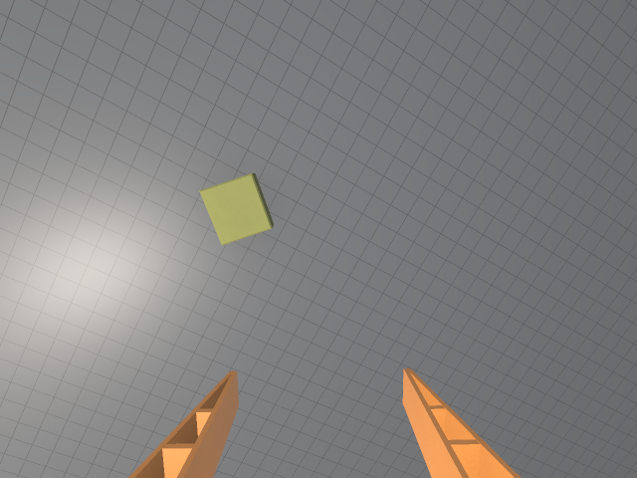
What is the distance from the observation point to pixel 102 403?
0.702 ft

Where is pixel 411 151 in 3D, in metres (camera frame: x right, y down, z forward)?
(0.060, -0.056, 0.199)

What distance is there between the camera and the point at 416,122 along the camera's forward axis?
196mm

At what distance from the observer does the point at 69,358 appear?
205 millimetres

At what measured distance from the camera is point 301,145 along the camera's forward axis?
192 mm

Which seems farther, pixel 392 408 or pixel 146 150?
pixel 392 408

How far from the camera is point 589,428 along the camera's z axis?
0.262 meters

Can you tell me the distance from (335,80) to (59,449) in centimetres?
31.2

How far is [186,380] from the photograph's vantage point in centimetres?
21.7

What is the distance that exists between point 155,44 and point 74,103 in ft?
0.187

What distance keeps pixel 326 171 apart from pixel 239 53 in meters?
0.084

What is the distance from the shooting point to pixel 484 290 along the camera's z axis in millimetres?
225

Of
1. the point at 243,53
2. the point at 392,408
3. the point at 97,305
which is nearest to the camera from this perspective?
the point at 243,53

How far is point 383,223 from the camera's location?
0.207 meters

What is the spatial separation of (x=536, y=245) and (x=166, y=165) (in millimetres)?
255

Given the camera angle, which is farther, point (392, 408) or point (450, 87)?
point (392, 408)

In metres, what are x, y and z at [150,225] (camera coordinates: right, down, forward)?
(-0.104, -0.008, 0.193)
